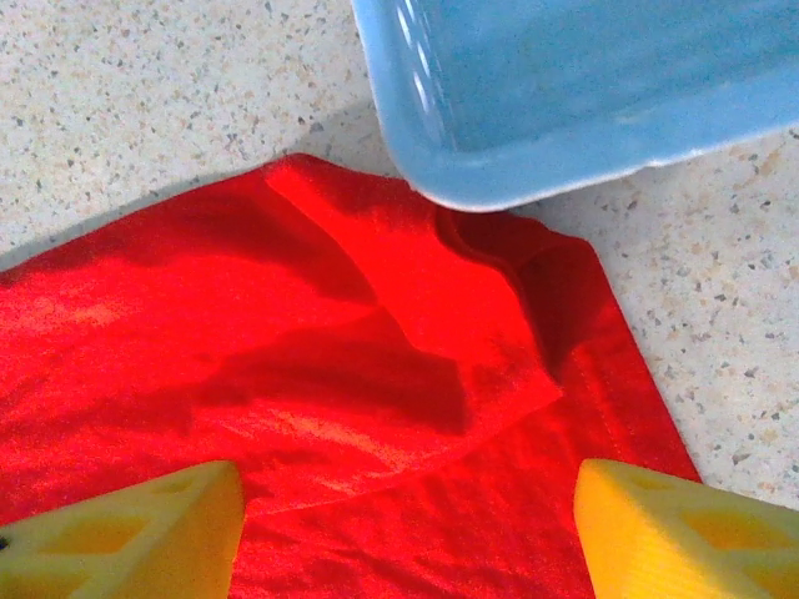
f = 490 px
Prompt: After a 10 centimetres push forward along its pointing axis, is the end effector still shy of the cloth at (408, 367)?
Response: No

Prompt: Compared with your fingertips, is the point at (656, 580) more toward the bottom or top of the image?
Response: Bottom

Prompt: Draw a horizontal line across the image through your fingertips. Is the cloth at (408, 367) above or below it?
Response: Above

